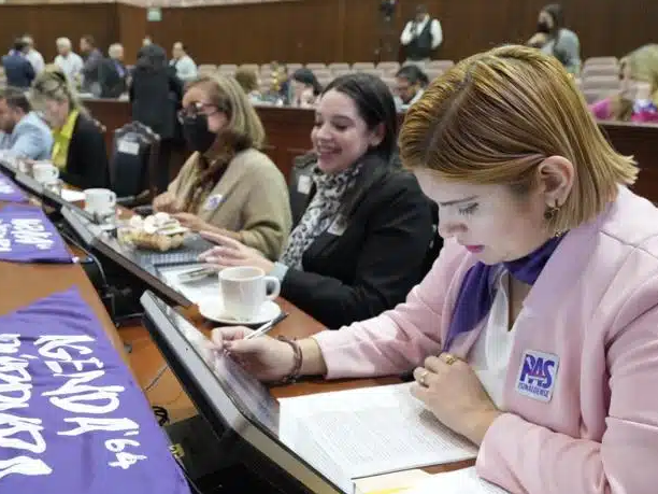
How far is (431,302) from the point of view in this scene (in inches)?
45.8

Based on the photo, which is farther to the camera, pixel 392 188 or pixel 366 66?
pixel 366 66

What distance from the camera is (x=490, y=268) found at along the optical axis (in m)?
1.02

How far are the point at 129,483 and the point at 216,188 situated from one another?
1.96 metres

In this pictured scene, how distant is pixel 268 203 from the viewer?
7.72 ft

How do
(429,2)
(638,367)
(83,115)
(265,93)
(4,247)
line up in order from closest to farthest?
(638,367) < (4,247) < (83,115) < (265,93) < (429,2)

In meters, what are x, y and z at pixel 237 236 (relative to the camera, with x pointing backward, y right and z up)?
(-2.23, -0.33, 0.04)

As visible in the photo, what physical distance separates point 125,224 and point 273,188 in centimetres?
66

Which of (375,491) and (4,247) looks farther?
(4,247)

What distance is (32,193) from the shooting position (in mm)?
2352

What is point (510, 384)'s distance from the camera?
90 cm

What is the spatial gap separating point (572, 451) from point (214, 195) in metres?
1.87

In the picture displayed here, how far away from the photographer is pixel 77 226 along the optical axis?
162 centimetres

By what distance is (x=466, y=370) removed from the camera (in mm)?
934

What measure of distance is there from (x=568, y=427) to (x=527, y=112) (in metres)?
0.40

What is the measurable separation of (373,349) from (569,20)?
332 inches

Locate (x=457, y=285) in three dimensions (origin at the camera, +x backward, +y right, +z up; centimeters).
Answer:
(-108, 21, -7)

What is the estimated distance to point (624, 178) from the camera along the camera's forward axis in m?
0.89

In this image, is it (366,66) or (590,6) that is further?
(366,66)

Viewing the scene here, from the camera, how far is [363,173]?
1741mm

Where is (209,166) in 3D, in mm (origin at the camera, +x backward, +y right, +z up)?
(-2580, -496, 331)

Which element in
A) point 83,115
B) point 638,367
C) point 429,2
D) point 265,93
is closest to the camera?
point 638,367

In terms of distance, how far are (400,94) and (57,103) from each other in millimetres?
3392
